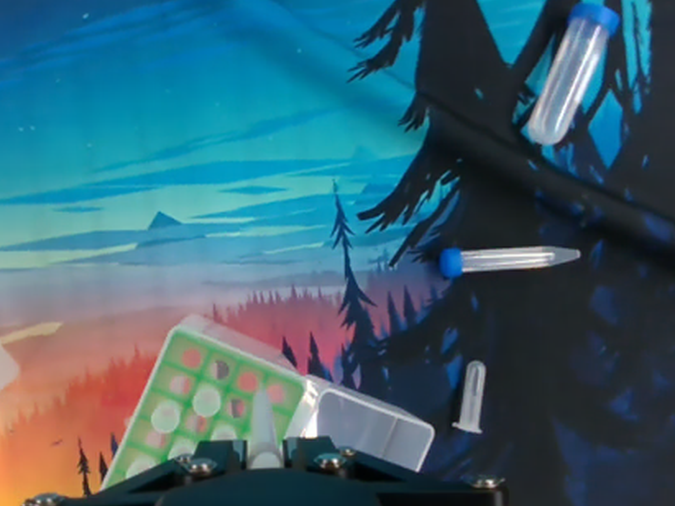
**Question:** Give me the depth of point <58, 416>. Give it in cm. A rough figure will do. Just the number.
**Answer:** 54

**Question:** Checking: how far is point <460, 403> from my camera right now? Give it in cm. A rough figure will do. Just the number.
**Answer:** 58

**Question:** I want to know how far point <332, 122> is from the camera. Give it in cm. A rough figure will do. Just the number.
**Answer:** 57

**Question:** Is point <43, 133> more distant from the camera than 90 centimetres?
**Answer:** No

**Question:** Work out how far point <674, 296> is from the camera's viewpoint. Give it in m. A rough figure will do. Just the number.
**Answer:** 0.61

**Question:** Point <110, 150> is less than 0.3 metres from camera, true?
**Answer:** No

